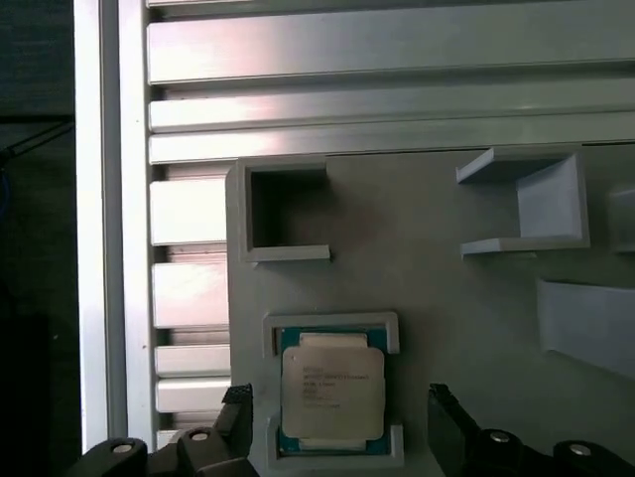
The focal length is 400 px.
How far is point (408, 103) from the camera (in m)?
0.191
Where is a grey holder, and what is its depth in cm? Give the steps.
Location: (548, 178)
Edge pixels: (519, 153), (525, 250)
Apparent span = sqrt((525 - 519)^2 + (250 - 153)^2) = 97 px
Actual span: about 3.6 cm
Depth = focal length * actual span / apparent span = 400 * 3.6 / 97 = 14.8 cm
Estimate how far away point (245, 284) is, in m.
0.183
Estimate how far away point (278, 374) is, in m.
0.179
